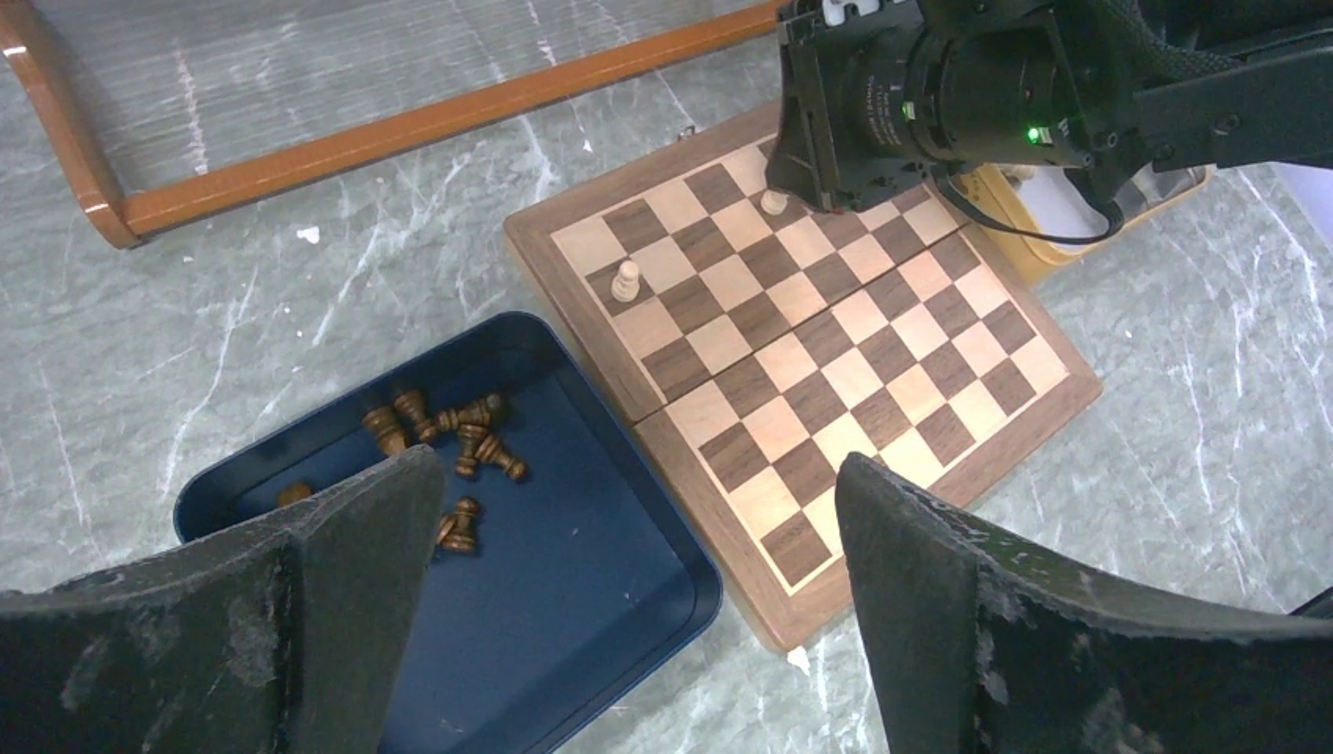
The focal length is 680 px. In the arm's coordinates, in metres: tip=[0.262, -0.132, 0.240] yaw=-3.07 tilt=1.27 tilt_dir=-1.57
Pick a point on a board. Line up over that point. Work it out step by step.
Board: at (826, 336)
Where the gripper would land: (557, 569)
Error right in the picture: about 0.150 m
Error up in the picture: about 0.141 m
Picture right, in the arm's axes = (cos(yaw), sin(yaw)) = (cos(-3.07), sin(-3.07)) = (-0.997, -0.072)
Picture up, in the arm's axes = (-sin(yaw), cos(yaw)) = (0.072, -0.997)
Move = error right * picture right + error up * picture up = 0.150 * (-0.997, -0.072) + 0.141 * (0.072, -0.997) = (-0.139, -0.151) m
Goal = tip + move = (0.262, -0.132) + (-0.139, -0.151) = (0.123, -0.283) m
Length of the move = sqrt((-0.139)^2 + (-0.151)^2) = 0.205 m
Lined up already (within 0.02 m)? 0.205 >= 0.02, so no
